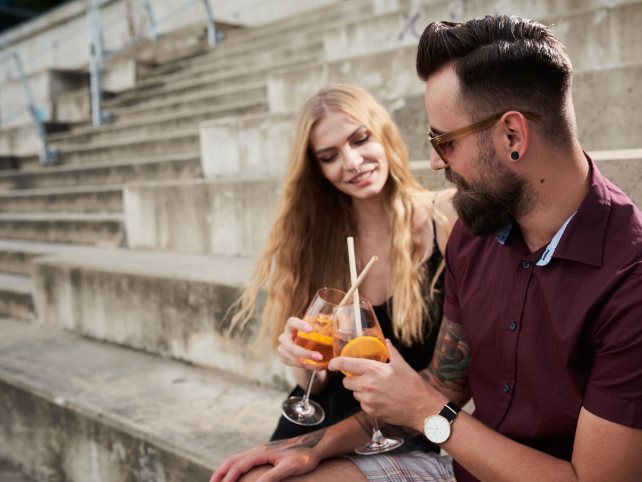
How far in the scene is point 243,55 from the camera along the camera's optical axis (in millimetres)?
7193

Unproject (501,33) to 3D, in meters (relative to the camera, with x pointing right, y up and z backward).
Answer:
(0.39, 0.45, -1.26)

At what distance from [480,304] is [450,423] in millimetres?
308

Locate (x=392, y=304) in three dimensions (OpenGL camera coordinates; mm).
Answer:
(251, -224, -2052)

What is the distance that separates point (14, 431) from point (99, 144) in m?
4.11

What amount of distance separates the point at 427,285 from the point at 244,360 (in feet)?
4.02

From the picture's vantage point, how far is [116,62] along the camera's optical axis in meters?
8.50

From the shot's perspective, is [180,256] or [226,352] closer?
[226,352]

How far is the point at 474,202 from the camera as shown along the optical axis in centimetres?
136

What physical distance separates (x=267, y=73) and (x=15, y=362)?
3.79m

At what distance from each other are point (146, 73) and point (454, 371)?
25.9 ft

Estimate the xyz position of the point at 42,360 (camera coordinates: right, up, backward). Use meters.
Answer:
(-1.60, -0.69, -3.36)

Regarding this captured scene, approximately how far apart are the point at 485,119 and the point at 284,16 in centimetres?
866

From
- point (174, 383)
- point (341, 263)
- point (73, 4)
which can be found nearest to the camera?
point (341, 263)

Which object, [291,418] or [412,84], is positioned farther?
[412,84]

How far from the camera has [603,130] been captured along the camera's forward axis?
2.51 m

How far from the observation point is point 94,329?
3.71 m

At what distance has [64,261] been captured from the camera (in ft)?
13.0

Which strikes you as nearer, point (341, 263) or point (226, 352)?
point (341, 263)

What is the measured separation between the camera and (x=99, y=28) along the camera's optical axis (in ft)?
24.9

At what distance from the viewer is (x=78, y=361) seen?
331 centimetres

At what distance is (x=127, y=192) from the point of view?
4.42 metres

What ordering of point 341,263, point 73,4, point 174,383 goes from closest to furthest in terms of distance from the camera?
point 341,263, point 174,383, point 73,4
